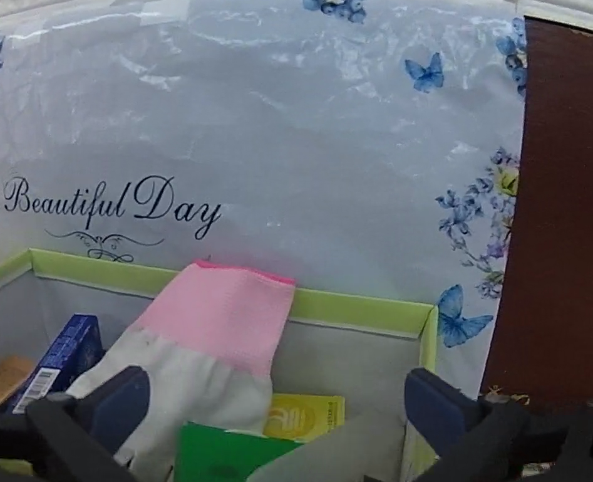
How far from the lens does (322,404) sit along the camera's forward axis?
0.849ft

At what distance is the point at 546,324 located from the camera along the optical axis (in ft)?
0.751

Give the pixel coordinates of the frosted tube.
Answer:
(311, 457)

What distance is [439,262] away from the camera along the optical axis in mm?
232

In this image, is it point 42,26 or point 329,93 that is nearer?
point 329,93

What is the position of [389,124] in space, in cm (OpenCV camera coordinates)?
(4.5, -5.6, 21.8)

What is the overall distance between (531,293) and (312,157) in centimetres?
13.6

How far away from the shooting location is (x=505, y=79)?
0.649 feet

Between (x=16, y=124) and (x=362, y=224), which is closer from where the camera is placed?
(x=362, y=224)

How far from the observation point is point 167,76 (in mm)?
236

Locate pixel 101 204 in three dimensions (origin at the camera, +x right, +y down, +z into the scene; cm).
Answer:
(-12.0, -2.3, 27.0)

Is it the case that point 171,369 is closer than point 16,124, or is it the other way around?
point 171,369

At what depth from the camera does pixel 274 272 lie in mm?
257

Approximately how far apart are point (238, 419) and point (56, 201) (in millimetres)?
184

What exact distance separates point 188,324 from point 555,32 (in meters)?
0.234

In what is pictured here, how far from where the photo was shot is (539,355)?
235 millimetres

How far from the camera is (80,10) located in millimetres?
243

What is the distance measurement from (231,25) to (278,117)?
55 millimetres
